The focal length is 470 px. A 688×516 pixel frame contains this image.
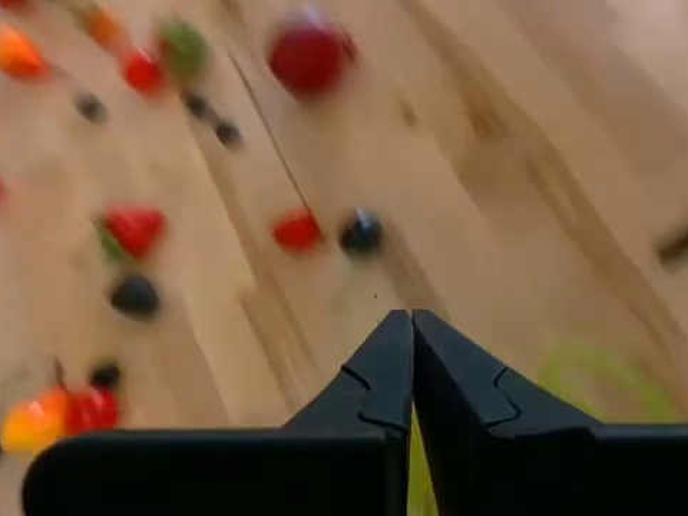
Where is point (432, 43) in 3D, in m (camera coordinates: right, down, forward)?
(0.057, -0.139, 0.299)

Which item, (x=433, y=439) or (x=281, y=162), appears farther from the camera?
(x=281, y=162)

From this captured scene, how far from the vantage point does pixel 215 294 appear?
10.84 inches

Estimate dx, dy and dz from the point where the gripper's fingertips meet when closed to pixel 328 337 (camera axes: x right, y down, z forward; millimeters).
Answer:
(-25, 25, 148)

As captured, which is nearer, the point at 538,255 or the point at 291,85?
the point at 538,255

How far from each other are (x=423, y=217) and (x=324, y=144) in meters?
0.078

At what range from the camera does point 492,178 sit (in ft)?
0.870

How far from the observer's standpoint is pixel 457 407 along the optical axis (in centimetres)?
7.2

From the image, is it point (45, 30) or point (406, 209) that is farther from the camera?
point (45, 30)

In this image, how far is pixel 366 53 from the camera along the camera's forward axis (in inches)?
12.03

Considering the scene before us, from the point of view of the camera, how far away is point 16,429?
0.247 meters

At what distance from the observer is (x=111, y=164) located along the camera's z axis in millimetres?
315

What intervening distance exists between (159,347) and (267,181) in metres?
0.115

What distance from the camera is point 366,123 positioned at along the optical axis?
290 mm

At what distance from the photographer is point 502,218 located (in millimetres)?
257

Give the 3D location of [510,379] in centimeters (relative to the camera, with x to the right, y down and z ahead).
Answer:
(2.6, 1.9, 7.1)

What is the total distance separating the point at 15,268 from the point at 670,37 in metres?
0.429

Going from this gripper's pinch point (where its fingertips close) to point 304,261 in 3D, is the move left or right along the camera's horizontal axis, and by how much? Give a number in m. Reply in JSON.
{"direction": "left", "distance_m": 0.040}

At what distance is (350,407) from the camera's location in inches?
2.51

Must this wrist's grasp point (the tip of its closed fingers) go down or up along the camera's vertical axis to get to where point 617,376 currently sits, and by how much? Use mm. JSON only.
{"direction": "down", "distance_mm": 40}

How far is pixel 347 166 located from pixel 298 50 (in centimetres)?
7.2

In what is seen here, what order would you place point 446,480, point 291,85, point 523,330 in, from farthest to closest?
point 291,85 > point 523,330 > point 446,480

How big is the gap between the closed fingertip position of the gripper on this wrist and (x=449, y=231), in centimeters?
16.2

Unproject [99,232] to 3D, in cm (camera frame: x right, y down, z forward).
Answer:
(-15.2, -1.6, 30.1)

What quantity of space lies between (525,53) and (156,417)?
0.305 meters

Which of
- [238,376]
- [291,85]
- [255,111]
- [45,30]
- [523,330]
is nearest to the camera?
[523,330]

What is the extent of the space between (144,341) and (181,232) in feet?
0.220
